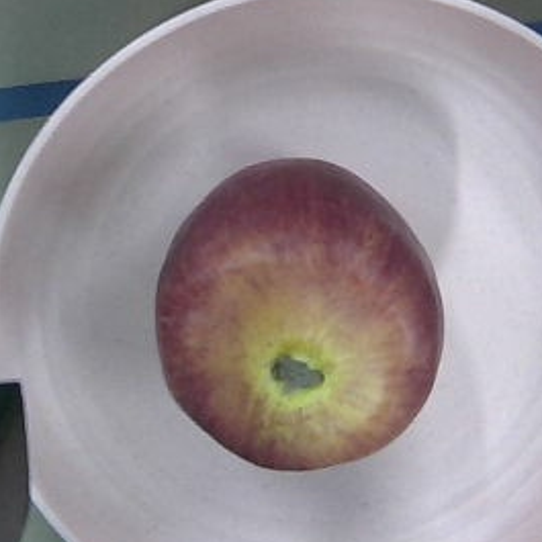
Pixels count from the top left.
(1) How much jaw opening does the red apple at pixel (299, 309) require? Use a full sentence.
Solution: The breadth of the red apple at pixel (299, 309) is about 7.2 cm.
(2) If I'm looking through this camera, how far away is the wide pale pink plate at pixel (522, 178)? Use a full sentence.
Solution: The wide pale pink plate at pixel (522, 178) appears at a camera distance of 27.6 cm.
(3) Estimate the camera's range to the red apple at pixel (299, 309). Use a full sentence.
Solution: Relative to the camera, the red apple at pixel (299, 309) sits at a depth of 21.6 cm.
